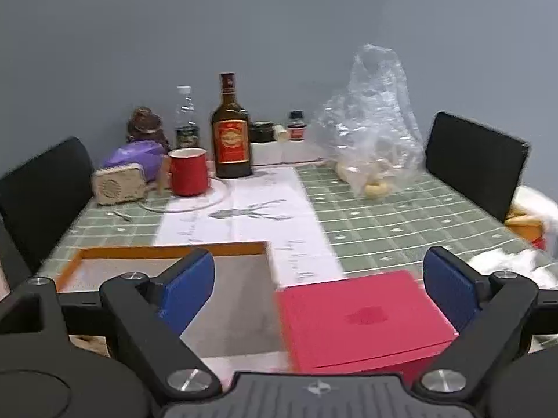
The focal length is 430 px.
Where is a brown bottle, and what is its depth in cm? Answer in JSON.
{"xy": [230, 119], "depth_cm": 97.2}
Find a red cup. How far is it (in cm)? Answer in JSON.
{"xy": [188, 163], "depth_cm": 86.2}
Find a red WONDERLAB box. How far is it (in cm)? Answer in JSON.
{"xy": [379, 323], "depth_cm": 28.6}
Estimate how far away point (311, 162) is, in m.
1.12
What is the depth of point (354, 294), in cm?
32.6
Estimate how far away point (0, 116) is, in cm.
99.1
